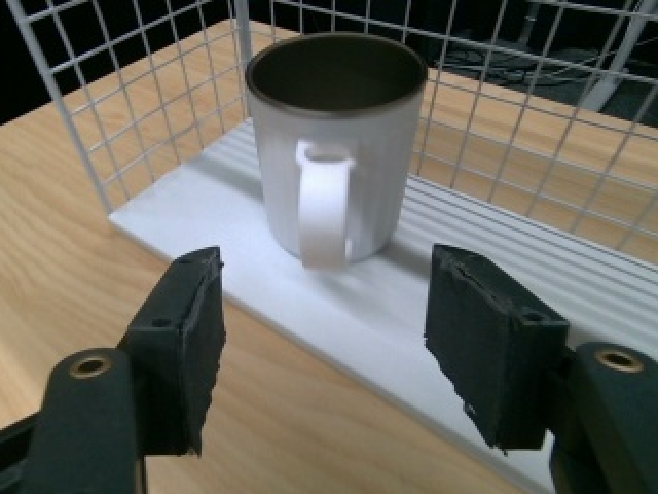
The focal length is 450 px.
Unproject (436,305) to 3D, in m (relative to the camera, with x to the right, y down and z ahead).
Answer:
(0.023, 0.013, 0.100)

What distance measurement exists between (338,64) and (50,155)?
269 mm

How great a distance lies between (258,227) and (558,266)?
0.588ft

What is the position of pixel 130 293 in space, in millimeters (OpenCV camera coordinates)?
(-123, 29, 267)

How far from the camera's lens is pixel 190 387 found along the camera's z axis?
2.81 inches

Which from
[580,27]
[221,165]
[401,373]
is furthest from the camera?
[580,27]

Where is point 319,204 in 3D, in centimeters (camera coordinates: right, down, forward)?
(-0.4, -1.8, 19.3)

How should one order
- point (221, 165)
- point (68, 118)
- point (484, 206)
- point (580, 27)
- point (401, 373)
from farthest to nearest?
point (580, 27), point (221, 165), point (484, 206), point (68, 118), point (401, 373)

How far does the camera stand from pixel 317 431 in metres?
0.212

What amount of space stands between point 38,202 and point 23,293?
0.092 m

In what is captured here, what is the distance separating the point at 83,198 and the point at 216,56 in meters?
0.254

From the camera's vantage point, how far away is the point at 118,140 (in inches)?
14.93

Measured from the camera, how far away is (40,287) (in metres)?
0.267

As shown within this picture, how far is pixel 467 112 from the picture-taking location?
16.23 inches

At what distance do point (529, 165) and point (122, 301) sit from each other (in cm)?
30.3

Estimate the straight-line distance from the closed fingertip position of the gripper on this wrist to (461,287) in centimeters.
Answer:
3.6

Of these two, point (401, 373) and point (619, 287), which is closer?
point (401, 373)

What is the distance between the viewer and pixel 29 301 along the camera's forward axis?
0.852 feet

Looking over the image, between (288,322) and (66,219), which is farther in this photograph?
(66,219)

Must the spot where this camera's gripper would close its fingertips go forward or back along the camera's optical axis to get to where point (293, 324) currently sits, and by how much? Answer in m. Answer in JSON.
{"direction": "forward", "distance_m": 0.126}

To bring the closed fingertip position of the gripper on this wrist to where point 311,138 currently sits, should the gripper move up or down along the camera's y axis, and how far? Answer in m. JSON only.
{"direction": "up", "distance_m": 0.055}

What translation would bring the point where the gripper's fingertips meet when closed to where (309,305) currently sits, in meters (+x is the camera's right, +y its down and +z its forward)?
(-0.010, 0.026, 0.134)

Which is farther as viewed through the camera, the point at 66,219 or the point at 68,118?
the point at 66,219

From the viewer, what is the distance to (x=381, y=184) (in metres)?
0.229

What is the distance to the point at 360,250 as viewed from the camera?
259mm

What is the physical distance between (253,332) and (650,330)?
203 millimetres

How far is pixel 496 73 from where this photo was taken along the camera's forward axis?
1918mm
